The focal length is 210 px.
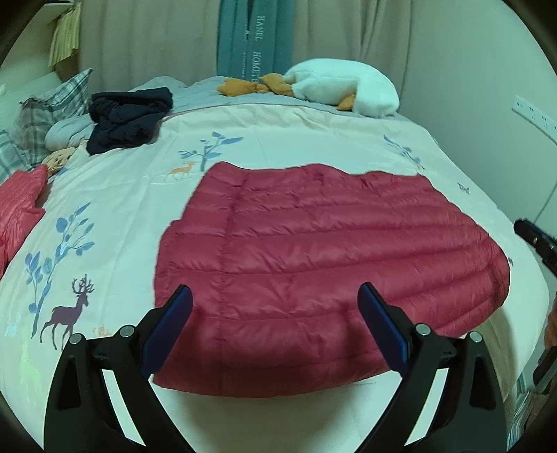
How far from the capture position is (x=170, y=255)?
0.538 feet

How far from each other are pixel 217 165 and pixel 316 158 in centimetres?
27.1

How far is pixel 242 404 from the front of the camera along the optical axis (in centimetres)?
12.8

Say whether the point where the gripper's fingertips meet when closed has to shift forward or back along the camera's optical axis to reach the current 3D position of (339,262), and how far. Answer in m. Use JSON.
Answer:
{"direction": "forward", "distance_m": 0.026}

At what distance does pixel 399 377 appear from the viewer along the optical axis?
0.142 meters

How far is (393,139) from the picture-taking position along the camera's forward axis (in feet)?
2.138

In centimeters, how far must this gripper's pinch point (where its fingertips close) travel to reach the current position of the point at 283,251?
3.6

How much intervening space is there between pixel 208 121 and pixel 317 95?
17.14 inches

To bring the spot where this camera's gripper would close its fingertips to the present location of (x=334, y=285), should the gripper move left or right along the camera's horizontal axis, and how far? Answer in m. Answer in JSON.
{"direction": "right", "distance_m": 0.041}

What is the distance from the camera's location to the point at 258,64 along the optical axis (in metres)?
1.029

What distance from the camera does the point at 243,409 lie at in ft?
0.411

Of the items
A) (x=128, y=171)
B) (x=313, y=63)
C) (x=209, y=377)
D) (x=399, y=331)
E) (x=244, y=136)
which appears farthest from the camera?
(x=313, y=63)

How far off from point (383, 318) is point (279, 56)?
4.594 feet

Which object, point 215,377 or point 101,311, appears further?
point 101,311

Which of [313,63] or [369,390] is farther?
[313,63]

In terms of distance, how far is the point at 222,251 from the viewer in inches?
6.43

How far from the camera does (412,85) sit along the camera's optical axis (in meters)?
1.043

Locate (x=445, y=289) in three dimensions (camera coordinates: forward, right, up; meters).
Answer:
(0.136, 0.146, -0.054)

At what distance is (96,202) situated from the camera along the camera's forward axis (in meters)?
0.307

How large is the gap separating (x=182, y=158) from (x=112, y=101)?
37.7 centimetres

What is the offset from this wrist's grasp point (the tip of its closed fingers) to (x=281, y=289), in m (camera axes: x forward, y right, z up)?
(0.011, 0.004, -0.008)

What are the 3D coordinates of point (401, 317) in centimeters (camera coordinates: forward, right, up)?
(7.5, 5.4, -3.9)

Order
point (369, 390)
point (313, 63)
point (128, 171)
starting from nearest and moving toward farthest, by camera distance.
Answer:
1. point (369, 390)
2. point (128, 171)
3. point (313, 63)

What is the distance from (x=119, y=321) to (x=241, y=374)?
0.155 metres

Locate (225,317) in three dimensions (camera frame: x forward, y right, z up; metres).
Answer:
(0.128, -0.033, -0.059)

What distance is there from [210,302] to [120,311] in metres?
0.136

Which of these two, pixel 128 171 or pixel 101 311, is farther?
pixel 128 171
